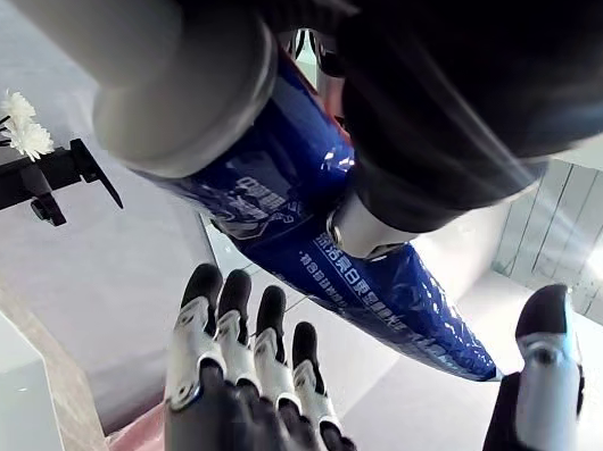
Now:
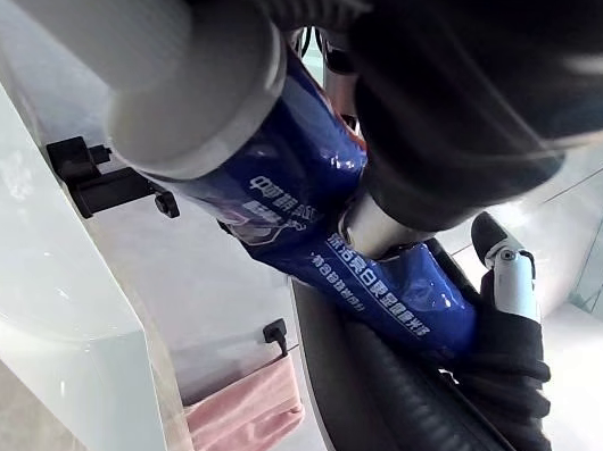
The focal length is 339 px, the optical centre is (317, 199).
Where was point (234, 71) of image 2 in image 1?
moved
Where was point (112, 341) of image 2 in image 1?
[0, 379]
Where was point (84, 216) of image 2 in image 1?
out of view
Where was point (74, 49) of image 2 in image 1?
on the gripper
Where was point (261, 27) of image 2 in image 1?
on the gripper
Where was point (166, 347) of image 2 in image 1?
[80, 371]
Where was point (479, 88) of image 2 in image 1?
on the gripper
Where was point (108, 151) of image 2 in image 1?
out of view
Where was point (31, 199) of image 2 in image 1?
out of view
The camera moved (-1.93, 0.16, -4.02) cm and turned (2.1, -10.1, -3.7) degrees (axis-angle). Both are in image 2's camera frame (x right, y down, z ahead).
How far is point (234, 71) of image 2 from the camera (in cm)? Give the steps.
Same point in image 1: it moved, so can't triangulate
Depth by eye ≈ 6.0 cm
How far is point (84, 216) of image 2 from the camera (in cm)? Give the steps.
Same point in image 1: out of view, so can't triangulate
Depth by eye ≈ 46.2 cm
